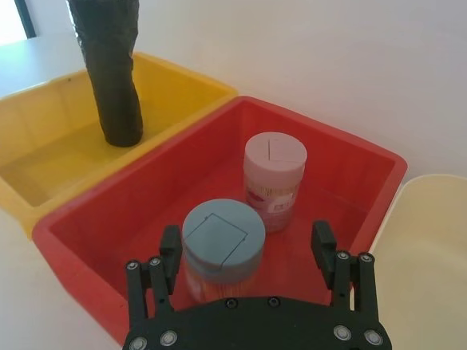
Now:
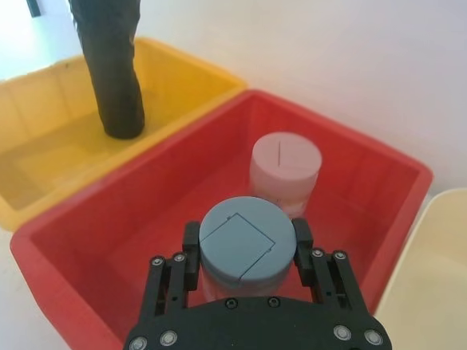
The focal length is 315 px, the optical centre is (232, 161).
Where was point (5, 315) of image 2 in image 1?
[23, 307]
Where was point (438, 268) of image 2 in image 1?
[417, 248]
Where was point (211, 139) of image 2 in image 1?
[206, 141]
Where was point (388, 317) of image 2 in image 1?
hidden
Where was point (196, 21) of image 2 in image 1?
[187, 36]
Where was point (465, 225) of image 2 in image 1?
[437, 207]
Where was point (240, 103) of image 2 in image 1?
[231, 108]
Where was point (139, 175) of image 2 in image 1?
[142, 174]
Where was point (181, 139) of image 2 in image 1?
[179, 141]
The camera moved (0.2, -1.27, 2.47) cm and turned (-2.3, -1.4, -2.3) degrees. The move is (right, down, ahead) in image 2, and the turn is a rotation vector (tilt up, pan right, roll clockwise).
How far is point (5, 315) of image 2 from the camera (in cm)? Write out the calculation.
In image 1: (23, 307)
Lens distortion: small
Without the rotation = (23, 307) rotated by (2.3, 1.4, 2.3) degrees = (32, 282)
Parallax in y = 282 - 315 = -33 px
Pixels from centre = 282 - 161 = 121 px
Depth = (focal length * move down - pixels from centre * move ahead) / parallax = (315 * (-1.27) - 121 * 2.47) / (-33) = (-400.05 - 298.87) / (-33) = -698.92 / (-33) = 21.2 cm
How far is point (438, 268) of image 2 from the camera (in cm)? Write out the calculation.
In image 1: (417, 248)
Lens distortion: small
Without the rotation = (417, 248) rotated by (2.3, 1.4, 2.3) degrees = (422, 243)
Parallax in y = 243 - 268 = -25 px
Pixels from centre = 243 - 161 = 82 px
Depth = (focal length * move down - pixels from centre * move ahead) / parallax = (315 * (-1.27) - 82 * 2.47) / (-25) = (-400.05 - 202.54) / (-25) = -602.59 / (-25) = 24.1 cm
